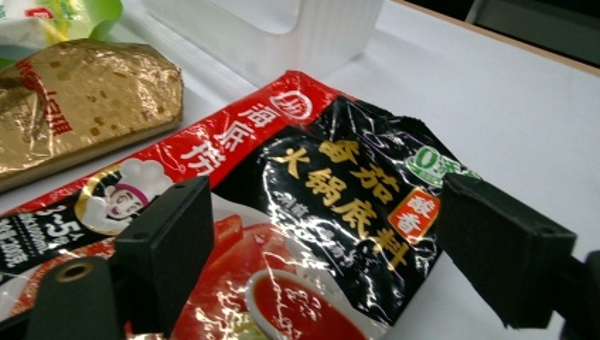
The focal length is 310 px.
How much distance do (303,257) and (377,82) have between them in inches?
7.79

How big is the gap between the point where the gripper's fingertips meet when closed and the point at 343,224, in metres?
0.027

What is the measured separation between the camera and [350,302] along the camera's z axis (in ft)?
0.376

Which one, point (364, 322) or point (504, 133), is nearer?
point (364, 322)

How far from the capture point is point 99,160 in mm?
184

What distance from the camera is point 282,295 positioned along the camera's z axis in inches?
4.36

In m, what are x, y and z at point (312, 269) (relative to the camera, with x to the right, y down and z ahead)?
(0.005, 0.038, 0.119)

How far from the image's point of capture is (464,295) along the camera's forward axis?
155mm

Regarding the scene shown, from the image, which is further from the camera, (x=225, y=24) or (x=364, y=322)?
(x=225, y=24)

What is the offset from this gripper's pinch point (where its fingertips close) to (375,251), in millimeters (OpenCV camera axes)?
(23, 25, 16)

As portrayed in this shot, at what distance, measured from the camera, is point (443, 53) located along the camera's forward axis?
0.316 meters

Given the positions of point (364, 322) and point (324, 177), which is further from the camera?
point (324, 177)

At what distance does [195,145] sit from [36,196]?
0.098 metres

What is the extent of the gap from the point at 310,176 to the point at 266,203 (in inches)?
0.98

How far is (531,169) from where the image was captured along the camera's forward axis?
8.51 inches

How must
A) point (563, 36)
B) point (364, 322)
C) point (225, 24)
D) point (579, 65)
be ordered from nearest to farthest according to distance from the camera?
point (364, 322) < point (225, 24) < point (579, 65) < point (563, 36)

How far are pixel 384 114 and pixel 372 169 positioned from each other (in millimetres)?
60

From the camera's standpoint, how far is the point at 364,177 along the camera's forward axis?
15.1 centimetres

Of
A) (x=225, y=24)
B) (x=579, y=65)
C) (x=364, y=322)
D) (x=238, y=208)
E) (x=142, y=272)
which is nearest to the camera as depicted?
(x=142, y=272)

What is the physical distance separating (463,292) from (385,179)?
70mm

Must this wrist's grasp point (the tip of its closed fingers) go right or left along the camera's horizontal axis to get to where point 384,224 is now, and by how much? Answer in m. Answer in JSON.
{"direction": "right", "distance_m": 0.029}

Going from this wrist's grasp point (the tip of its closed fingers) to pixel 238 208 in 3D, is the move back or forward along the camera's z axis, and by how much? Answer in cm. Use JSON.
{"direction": "forward", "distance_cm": 2.3}

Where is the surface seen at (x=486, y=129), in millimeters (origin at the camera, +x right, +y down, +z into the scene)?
(148, -33, 241)

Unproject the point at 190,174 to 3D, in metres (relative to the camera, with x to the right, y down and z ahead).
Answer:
(-0.054, 0.002, 0.152)

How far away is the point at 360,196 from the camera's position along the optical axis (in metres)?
0.143

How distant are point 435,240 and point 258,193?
0.271 ft

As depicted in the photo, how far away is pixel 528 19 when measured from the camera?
4.357 feet
